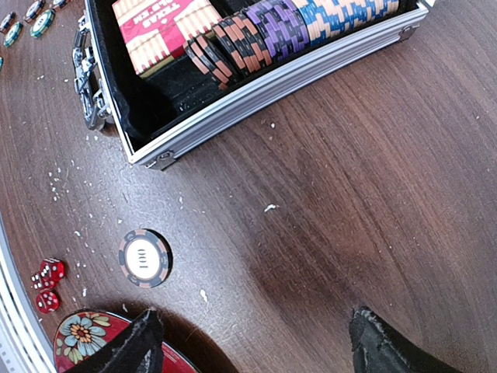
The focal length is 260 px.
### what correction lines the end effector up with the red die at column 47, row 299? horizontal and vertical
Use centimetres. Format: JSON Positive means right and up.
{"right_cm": -17, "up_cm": -7}

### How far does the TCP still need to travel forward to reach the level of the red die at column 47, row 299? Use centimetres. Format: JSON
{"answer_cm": 5}

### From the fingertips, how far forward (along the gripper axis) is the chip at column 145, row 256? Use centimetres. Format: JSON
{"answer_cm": 6}

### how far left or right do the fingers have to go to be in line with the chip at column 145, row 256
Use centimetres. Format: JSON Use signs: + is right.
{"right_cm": -7}

